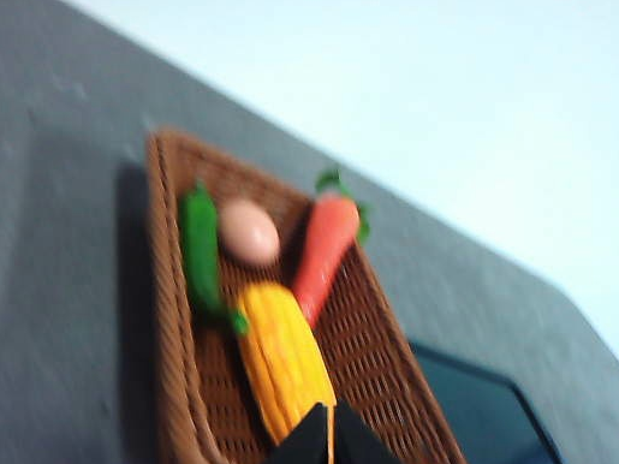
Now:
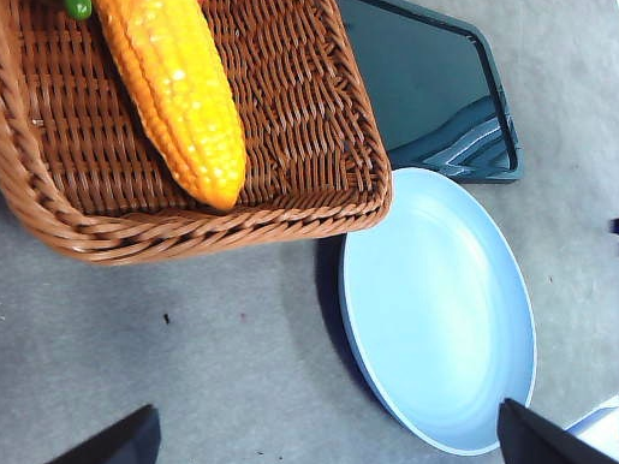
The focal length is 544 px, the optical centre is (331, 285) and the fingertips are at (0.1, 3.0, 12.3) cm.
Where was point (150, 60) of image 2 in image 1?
[277, 367]
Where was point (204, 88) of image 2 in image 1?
[315, 387]
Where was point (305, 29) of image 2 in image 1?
[383, 358]
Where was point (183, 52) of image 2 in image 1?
[302, 362]
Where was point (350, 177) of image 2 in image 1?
out of view
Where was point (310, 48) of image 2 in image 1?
[388, 371]
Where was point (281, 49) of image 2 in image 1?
[363, 373]
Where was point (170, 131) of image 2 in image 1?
[286, 418]
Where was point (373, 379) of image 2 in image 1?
out of view
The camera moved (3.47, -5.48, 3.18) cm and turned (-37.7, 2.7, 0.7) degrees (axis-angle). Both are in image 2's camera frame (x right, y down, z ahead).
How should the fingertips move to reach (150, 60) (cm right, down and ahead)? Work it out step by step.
In image 1: (277, 367)
Lens distortion: small
Without the rotation = (277, 367) rotated by (37.7, -2.7, -0.7) degrees = (240, -18)
Disparity in x = 240 - 150 = 90 px
Pixels from centre = 240 - 331 = -91 px
Depth = (focal length * move right - pixels from centre * move ahead) / disparity = (544 * 3.47 - (-91) * 3.18) / 90 = (1887.68 - (-289.38)) / 90 = 2177.06 / 90 = 24.2 cm
Right of the camera ~ -7.9 cm
Down from the camera ~ -9.9 cm
Offset = (right, down, depth) - fingertips = (-7.9, -9.9, 24.2) - (0.1, 3.0, 12.3) = (-8.0, -12.9, 11.9) cm
Between the fingers? no
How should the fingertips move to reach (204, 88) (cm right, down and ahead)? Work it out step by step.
In image 1: (315, 387)
Lens distortion: small
Without the rotation = (315, 387) rotated by (37.7, -2.7, -0.7) degrees = (284, 7)
Disparity in y = 7 - 88 = -81 px
Pixels from centre = 7 - 285 = -278 px
Depth = (focal length * move down - pixels from centre * move ahead) / disparity = (544 * (-5.48) - (-278) * 3.18) / (-81) = (-2981.12 - (-884.04)) / (-81) = -2097.08 / (-81) = 25.9 cm
Right of the camera = (x - centre x) * depth / focal length = (204 - 331) * 25.9 / 544 = -6.0 cm
Down from the camera = (y - centre y) * depth / focal length = (88 - 285) * 25.9 / 544 = -9.4 cm
Offset = (right, down, depth) - fingertips = (-6.0, -9.4, 25.9) - (0.1, 3.0, 12.3) = (-6.1, -12.4, 13.6) cm
Between the fingers? no
